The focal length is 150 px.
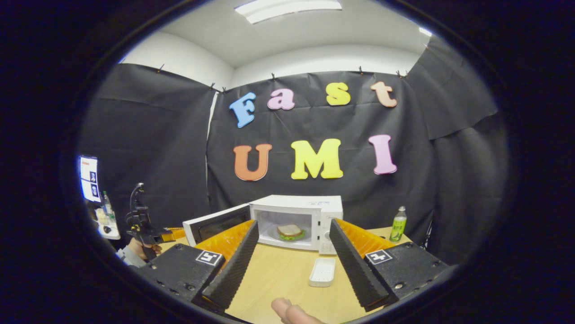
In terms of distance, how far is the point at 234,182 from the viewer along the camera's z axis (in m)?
1.058

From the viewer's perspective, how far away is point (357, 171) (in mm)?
891

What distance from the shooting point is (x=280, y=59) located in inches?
62.69

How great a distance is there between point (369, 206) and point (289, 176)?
2.024 ft

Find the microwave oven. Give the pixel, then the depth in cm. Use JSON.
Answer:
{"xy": [296, 222], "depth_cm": 77.9}

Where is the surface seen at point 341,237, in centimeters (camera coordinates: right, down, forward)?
(4.7, 7.5, 10.9)

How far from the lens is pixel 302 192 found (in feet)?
3.226

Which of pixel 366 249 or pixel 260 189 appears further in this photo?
pixel 260 189

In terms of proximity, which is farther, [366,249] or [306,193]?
[306,193]

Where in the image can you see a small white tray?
[322, 272]

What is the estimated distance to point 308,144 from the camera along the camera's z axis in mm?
1034

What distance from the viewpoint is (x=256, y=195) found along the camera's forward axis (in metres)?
1.037

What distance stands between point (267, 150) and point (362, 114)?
0.798 m

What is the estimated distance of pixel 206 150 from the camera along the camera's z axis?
107.6 cm

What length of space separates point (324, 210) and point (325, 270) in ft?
0.842

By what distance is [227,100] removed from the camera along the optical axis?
116.1 cm

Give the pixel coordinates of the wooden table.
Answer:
(278,279)

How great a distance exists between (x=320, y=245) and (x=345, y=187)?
524 millimetres

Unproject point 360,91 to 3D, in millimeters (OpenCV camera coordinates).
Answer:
(594, -694, 940)

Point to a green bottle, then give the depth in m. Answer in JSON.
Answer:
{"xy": [397, 230], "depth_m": 0.445}

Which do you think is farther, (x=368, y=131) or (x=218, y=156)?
(x=218, y=156)
